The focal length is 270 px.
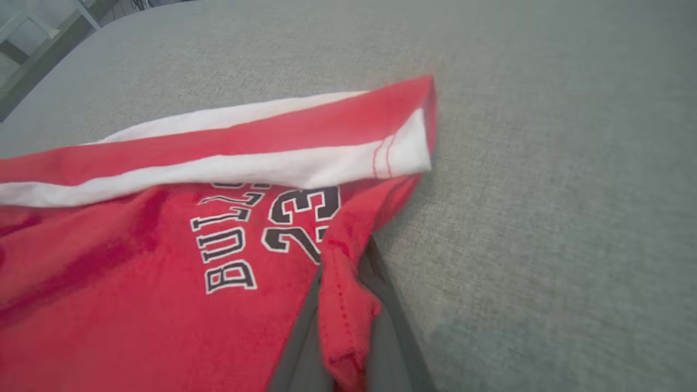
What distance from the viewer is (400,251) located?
0.110 metres

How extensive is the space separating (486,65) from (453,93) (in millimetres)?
27

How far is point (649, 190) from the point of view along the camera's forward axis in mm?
93

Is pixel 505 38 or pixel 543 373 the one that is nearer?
pixel 543 373

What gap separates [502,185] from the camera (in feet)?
0.359

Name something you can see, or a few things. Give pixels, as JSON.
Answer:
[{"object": "lettering", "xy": [274, 240]}]

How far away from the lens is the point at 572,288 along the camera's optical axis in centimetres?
8.7

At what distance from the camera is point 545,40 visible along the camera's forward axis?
14.2 cm

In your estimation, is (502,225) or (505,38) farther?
(505,38)

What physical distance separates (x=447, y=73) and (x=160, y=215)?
0.167m

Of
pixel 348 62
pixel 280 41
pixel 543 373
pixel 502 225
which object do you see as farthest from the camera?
pixel 280 41

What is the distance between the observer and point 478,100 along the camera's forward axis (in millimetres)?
133

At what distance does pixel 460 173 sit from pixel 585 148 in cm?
5.0

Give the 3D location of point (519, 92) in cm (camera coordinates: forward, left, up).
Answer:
(12.9, -8.4, 6.2)

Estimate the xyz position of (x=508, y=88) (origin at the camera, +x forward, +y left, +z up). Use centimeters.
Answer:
(13.2, -8.0, 6.5)

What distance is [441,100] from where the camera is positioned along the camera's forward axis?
0.458ft

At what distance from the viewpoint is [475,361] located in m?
0.087

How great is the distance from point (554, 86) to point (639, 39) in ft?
0.194
